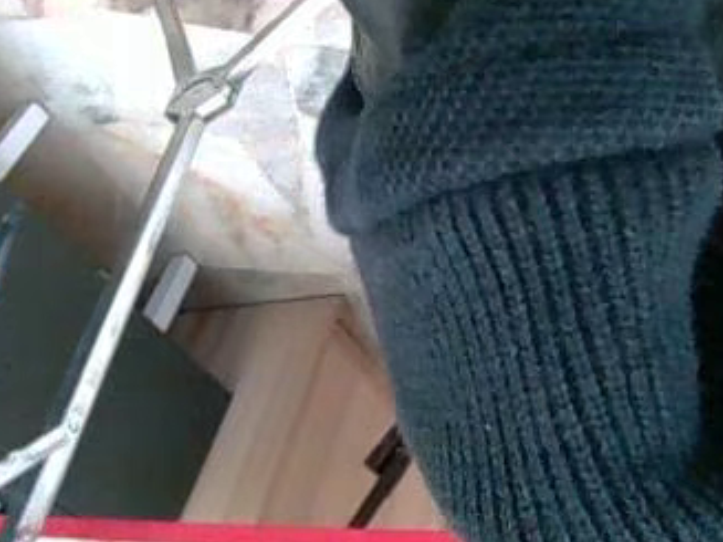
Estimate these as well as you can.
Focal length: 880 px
I want the one farther from the camera, the surface at (98,76) or the surface at (631,509). Reply in plain English.
The surface at (98,76) lies farther out.

i need the depth for the surface at (264,242)
Use mm. Reply in plain English.
Close to 1498 mm.

what depth is the surface at (617,443) at
Use mm. Reply in plain English.
It's 58 mm away.

